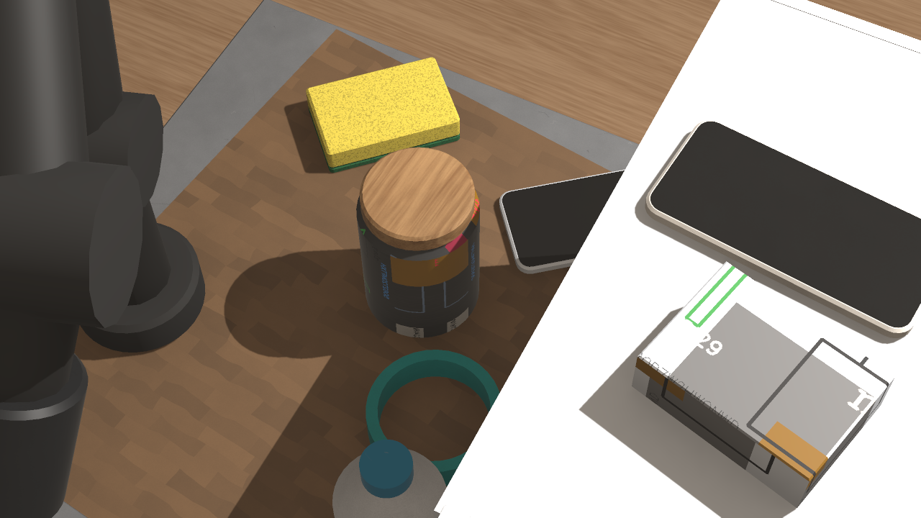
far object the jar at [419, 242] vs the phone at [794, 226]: The jar.
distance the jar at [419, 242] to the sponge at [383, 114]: 8.2 inches.
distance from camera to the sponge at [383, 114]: 44.0 inches.
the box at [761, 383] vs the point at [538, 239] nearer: The box at [761, 383].
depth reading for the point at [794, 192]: 29.4 inches.
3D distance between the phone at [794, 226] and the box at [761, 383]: 4.2 inches.
